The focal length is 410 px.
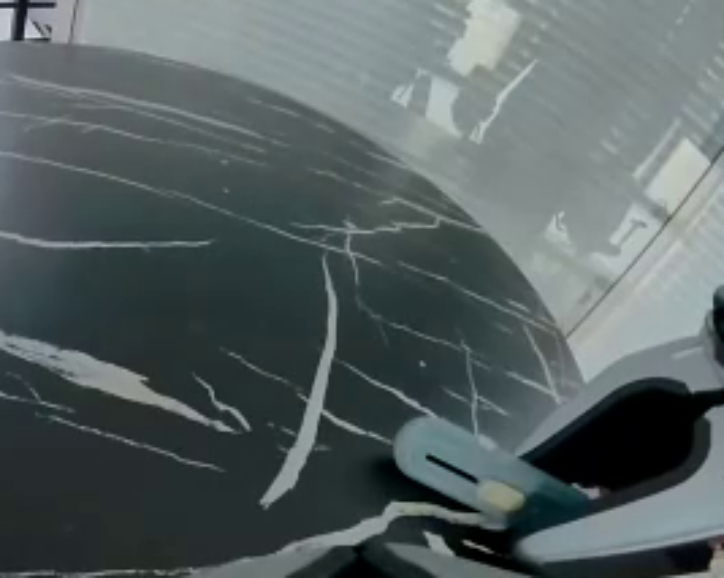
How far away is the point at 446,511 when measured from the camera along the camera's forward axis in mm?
163

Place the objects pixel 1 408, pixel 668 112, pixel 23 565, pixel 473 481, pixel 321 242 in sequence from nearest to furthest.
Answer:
pixel 23 565 < pixel 1 408 < pixel 473 481 < pixel 321 242 < pixel 668 112

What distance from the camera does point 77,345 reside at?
15.0cm

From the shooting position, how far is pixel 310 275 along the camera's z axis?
263 millimetres

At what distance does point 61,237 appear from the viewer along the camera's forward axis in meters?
0.19

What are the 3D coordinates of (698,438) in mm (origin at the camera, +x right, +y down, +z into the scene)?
(129, 52, 122)

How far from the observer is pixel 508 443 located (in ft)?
0.71

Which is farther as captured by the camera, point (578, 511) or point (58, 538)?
point (578, 511)

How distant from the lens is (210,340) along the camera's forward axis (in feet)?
0.61

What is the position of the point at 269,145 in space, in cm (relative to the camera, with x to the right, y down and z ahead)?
(-9.6, -15.3, 42.1)

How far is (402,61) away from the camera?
0.59 m

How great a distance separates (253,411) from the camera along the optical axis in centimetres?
16.5

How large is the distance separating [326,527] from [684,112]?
2.411ft

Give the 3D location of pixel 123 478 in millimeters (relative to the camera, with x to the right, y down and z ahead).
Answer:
(-83, 63, 118)

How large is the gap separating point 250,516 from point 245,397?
5.4cm

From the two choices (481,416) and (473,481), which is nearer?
(473,481)

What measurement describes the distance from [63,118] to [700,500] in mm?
472

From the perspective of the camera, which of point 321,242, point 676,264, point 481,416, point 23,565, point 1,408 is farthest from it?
point 676,264

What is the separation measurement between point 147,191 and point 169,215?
1.28 inches

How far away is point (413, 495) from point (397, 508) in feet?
0.04

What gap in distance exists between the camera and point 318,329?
22.4 centimetres

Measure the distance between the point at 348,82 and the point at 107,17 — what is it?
0.49 m

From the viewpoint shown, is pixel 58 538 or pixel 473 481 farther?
pixel 473 481
